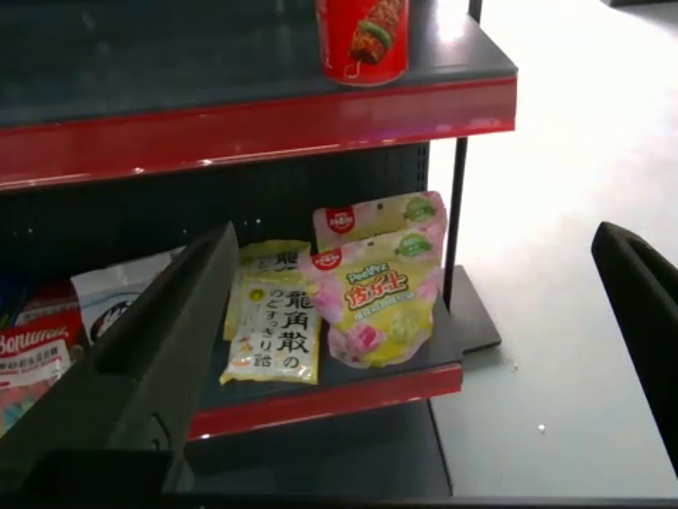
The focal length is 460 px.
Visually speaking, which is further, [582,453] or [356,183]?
[582,453]

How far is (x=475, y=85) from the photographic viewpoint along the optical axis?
33.3 cm

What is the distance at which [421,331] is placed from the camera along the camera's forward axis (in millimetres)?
641

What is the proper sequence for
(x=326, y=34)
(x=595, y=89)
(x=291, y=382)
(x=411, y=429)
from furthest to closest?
(x=595, y=89), (x=411, y=429), (x=291, y=382), (x=326, y=34)

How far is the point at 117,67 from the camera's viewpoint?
0.386 meters

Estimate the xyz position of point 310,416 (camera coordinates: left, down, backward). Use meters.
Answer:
(0.037, 0.224, -0.644)

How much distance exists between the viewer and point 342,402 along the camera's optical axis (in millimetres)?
642

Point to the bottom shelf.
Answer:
(336, 396)

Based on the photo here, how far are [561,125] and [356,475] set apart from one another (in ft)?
5.743

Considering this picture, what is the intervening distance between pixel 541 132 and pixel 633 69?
2.698 ft

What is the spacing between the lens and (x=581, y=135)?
1.935 meters

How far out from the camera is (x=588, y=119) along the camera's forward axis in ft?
6.568

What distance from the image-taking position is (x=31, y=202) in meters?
0.736

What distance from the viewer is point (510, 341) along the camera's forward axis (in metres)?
1.289

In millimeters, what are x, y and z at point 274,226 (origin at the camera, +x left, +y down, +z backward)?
(107, -47, -820)

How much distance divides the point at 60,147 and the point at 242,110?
123 millimetres

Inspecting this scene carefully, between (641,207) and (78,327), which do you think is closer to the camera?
(78,327)

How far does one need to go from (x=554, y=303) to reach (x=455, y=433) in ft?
1.731
